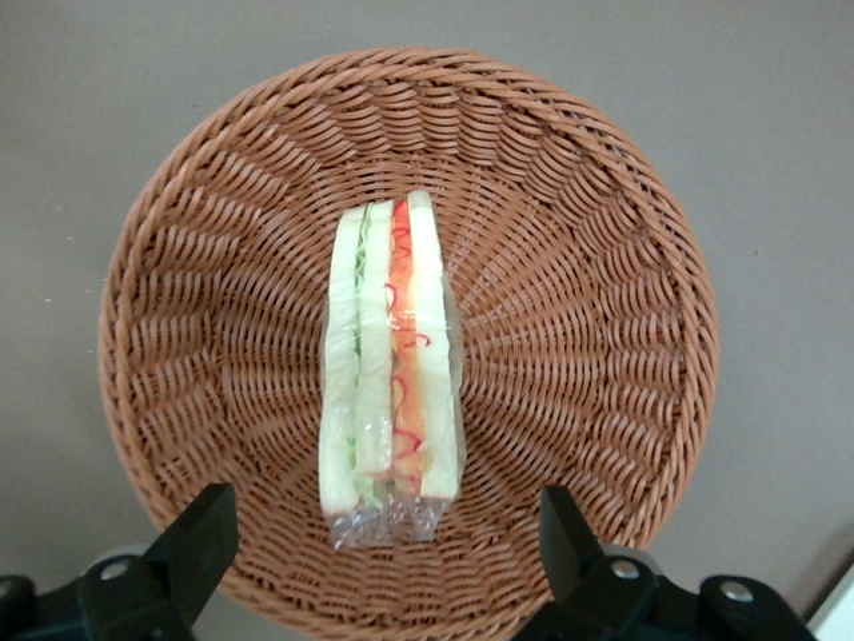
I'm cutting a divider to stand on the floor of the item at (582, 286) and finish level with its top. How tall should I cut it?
48 millimetres
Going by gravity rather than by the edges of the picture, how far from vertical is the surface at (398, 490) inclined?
76 degrees
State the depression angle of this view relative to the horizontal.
82 degrees
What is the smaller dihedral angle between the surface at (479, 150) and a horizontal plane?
62 degrees
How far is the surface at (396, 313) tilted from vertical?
49 degrees
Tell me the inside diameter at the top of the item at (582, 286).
271 millimetres
